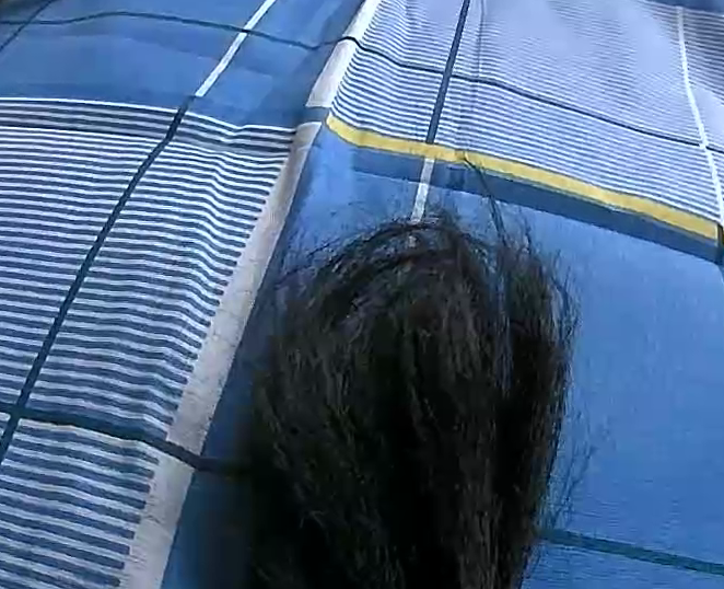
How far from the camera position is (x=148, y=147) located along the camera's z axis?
18.9 centimetres

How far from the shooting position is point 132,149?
18.8 centimetres

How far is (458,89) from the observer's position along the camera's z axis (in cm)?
22.2

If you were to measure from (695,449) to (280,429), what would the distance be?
0.323 feet

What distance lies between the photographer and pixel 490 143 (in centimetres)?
20.4

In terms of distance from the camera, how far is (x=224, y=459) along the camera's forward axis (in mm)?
130

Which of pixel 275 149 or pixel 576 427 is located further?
pixel 275 149

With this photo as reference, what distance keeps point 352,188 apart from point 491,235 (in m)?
0.039

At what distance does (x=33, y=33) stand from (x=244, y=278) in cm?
16.2

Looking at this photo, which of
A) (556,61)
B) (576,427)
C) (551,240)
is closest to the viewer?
(576,427)

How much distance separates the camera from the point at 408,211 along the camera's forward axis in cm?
18.1

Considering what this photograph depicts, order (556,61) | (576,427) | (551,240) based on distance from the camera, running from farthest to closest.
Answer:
1. (556,61)
2. (551,240)
3. (576,427)

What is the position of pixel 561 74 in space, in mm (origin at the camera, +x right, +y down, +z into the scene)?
(72, -85, 237)

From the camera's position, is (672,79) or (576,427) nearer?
(576,427)

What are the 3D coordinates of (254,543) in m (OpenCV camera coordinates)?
(-0.021, 0.045, 0.118)

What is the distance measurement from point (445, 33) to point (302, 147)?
9.3 cm

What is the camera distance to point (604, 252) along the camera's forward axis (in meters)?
0.181

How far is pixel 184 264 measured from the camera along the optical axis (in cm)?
16.1

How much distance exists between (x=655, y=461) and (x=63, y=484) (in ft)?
0.427

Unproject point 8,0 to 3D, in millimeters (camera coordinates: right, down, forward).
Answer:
(-155, -139, 250)

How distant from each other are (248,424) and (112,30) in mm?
176

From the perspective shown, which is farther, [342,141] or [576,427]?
[342,141]

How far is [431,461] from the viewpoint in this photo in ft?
0.356
